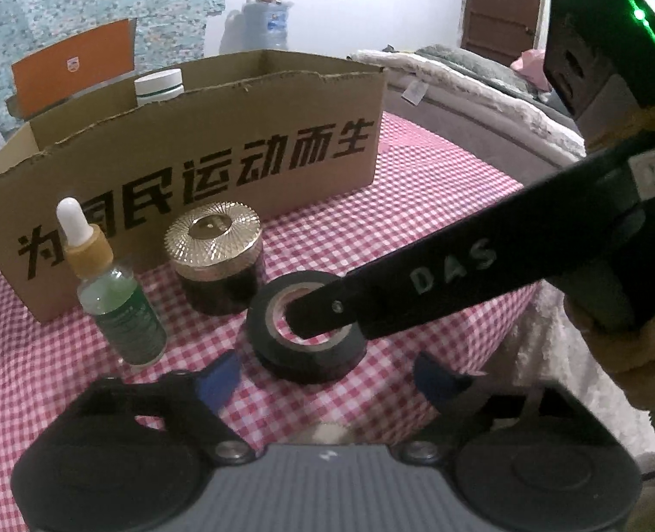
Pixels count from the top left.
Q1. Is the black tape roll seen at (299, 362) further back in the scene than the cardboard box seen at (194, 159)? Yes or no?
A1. No.

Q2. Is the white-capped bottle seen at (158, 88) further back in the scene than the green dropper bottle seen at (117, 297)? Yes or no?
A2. Yes.

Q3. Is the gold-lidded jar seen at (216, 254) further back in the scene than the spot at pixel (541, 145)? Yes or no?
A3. No.

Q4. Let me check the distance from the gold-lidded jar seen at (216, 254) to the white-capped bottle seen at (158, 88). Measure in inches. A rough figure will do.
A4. I'd say 9 inches.

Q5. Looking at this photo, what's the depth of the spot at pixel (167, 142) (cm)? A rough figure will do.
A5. Maybe 16 centimeters.

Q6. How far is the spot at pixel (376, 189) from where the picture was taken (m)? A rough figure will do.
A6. Looks like 0.29 meters.

